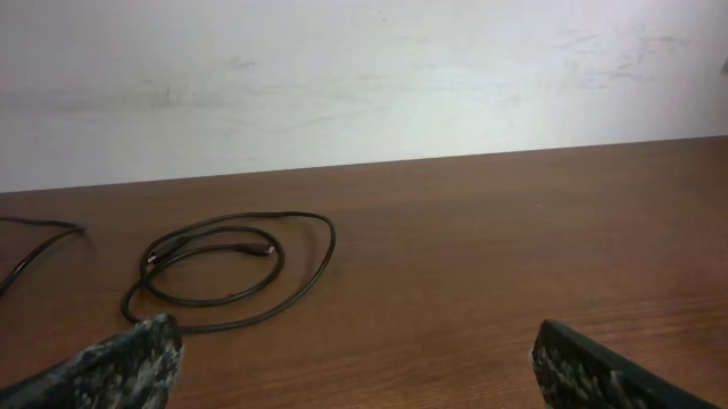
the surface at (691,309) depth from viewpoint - 13 inches
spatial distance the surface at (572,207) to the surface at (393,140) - 12 inches
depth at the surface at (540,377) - 4 inches
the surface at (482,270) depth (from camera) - 15 inches
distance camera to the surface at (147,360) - 3 inches
